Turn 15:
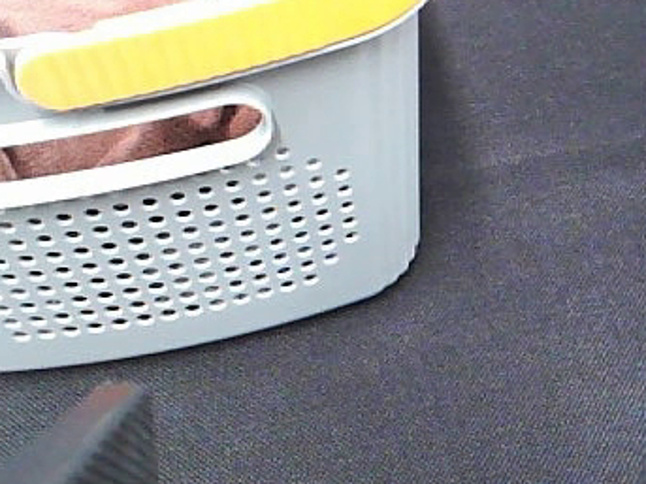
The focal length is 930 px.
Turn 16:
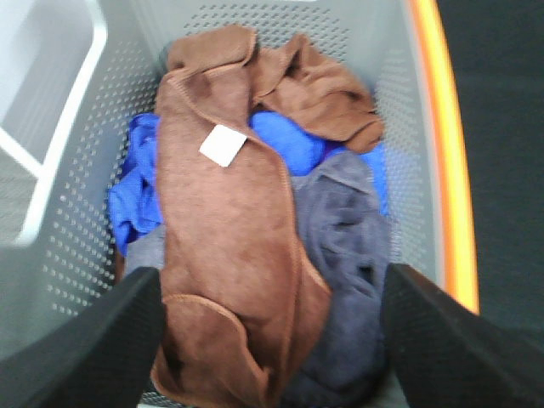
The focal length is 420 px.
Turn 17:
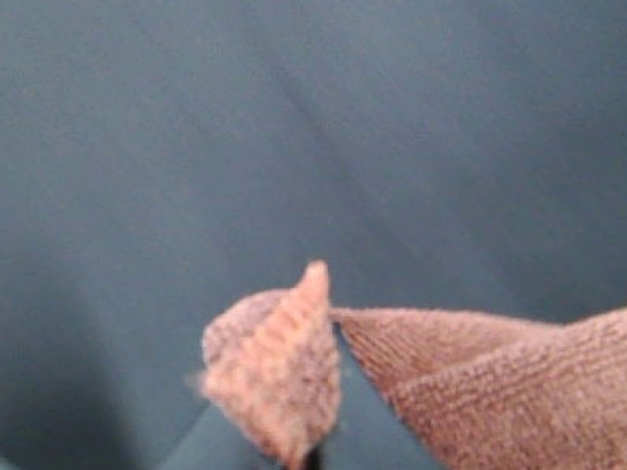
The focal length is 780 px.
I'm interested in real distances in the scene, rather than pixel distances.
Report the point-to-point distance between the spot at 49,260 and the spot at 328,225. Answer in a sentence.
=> A string stretched from the spot at 49,260 to the spot at 328,225 would measure 20.6 cm.
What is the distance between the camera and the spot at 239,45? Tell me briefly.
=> The spot at 239,45 is at a depth of 65.1 cm.
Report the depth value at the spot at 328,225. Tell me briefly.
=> The spot at 328,225 is at a depth of 54.6 cm.
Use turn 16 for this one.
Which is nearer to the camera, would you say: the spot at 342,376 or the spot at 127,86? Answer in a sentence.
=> Weighing the spot at 342,376 against the spot at 127,86 for camera distance, the nearer is the spot at 342,376.
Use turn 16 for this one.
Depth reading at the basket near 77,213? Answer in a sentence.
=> The distance from the camera to the basket near 77,213 is 32.4 cm.
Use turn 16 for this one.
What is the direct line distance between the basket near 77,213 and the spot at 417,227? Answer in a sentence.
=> As the crow flies, the basket near 77,213 to the spot at 417,227 is 25.2 cm.
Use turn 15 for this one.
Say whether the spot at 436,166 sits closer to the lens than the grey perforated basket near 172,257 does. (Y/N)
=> N
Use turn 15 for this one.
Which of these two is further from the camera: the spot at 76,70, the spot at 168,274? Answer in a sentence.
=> Ranking the spot at 76,70 and the spot at 168,274 by depth, the farther comes out as the spot at 168,274.
